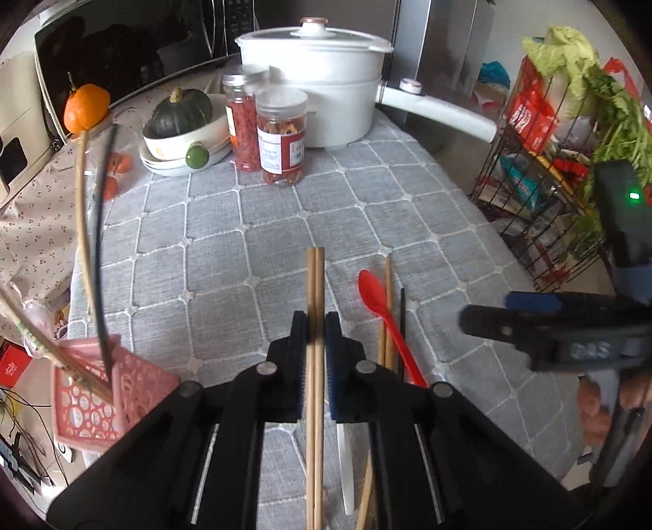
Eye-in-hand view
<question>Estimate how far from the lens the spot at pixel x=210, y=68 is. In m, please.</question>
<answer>I'd say 0.399 m.</answer>
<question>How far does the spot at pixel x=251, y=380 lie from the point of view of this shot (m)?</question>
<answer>Depth: 0.071 m.</answer>
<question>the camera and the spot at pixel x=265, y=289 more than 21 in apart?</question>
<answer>Nope.</answer>
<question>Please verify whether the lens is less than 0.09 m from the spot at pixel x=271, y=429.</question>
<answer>Nope.</answer>
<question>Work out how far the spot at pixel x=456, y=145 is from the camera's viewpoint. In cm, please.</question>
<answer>It's 98.9 cm away.</answer>
